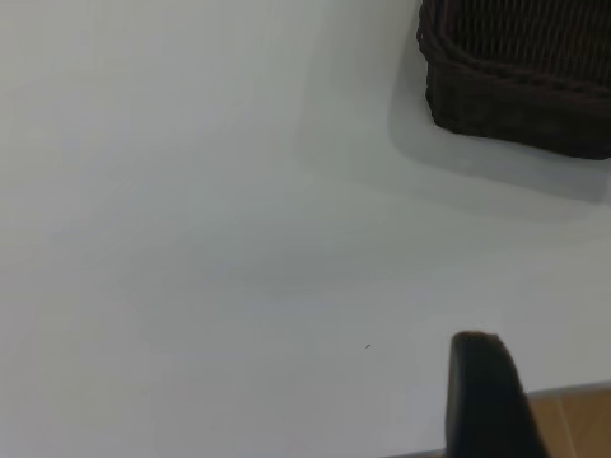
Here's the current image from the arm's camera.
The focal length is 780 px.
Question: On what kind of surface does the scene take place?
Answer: The scene takes place on a smooth, plain white or pale grey surface, which appears to be a tabletop.

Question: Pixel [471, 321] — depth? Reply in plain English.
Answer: Maybe 19.2 inches.

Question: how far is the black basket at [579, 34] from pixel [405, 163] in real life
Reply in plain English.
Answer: It comes to 6.1 inches.

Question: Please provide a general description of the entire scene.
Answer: The photo looks down on a mostly bare, pale surface, with part of a dark woven basket visible in the upper right corner. A blurry dark finger of the gripper extends in from the bottom edge towards the right. Beside it, in the lower right corner, a brown, wood-like area is visible beyond the edge of the pale surface.

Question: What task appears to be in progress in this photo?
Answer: No specific task is evident, as the visible gripper finger is not seen holding anything and is over a mostly empty surface.

